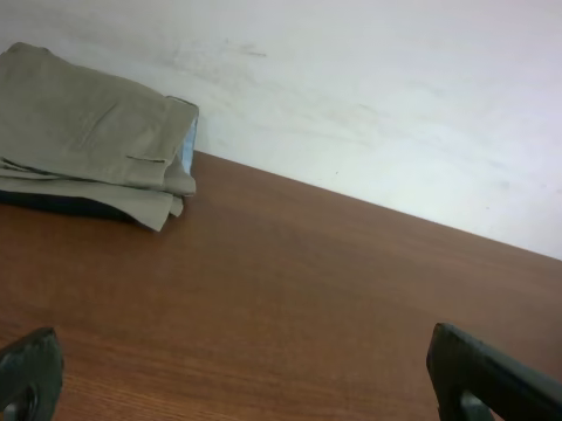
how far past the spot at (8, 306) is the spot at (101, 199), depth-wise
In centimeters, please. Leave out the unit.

9.9

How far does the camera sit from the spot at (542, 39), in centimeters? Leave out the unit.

54.5

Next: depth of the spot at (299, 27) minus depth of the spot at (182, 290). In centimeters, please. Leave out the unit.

19.4

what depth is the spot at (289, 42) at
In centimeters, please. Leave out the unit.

54.1

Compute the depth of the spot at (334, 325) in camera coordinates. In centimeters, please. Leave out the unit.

36.9

